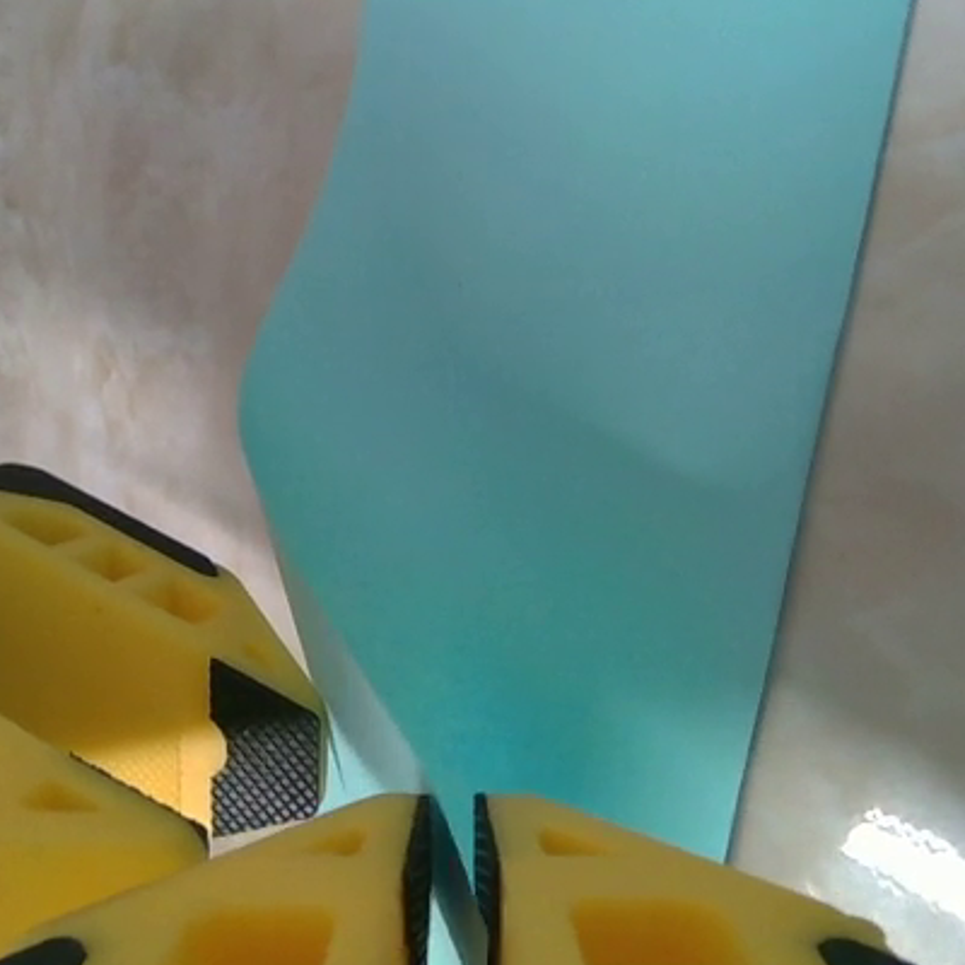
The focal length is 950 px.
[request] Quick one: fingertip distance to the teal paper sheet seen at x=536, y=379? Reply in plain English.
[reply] Straight-line range from the fingertips to the teal paper sheet: 6.7 cm.
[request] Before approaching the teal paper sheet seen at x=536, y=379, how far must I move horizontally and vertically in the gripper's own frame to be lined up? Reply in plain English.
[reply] In gripper coordinates, pointing the fingers straight at the teal paper sheet seen at x=536, y=379 calls for a shift of 1.2 cm right and 2.6 cm up.
